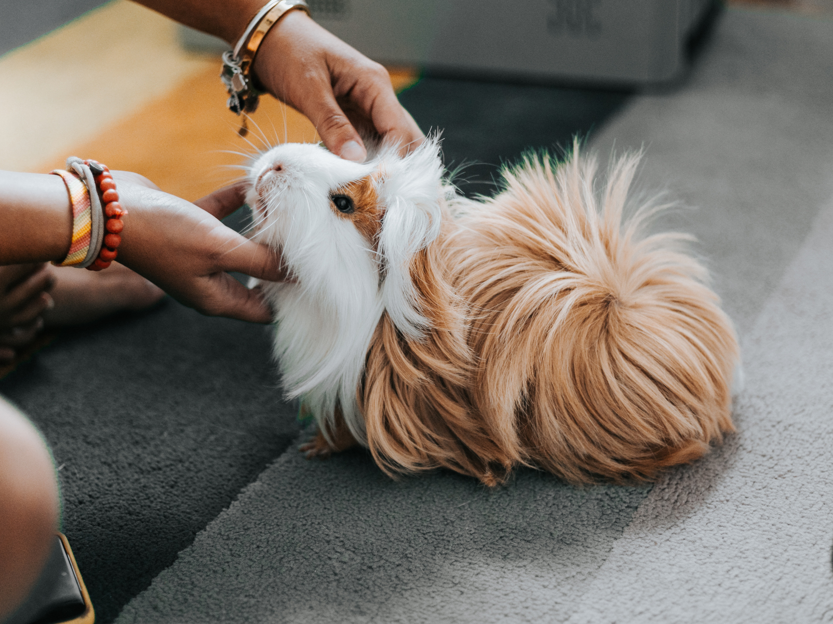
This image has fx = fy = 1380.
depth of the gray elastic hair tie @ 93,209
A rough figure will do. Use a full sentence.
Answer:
The distance from the camera to the gray elastic hair tie @ 93,209 is 689 mm.
